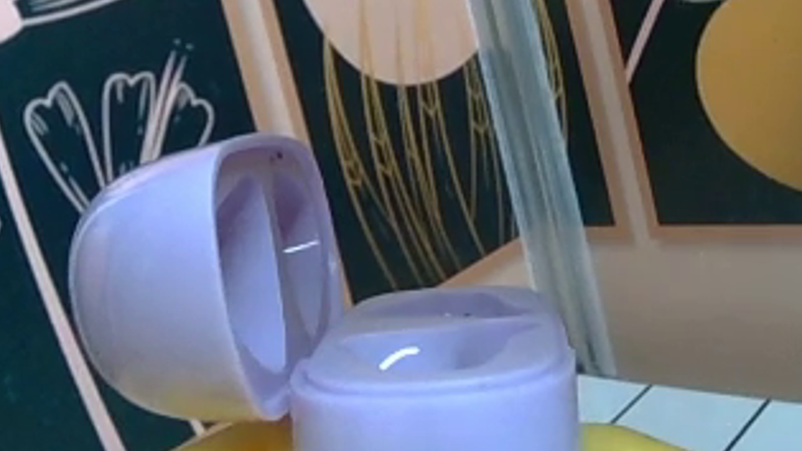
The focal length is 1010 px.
The lid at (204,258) sits toward which compass direction, west or east, if this photo was taken with the camera level and looking north?
Options: east | west
-> west
Moving the lid away from the photo's centre by pushing: which side is the pusher on, right or left?
Options: right | left
-> right
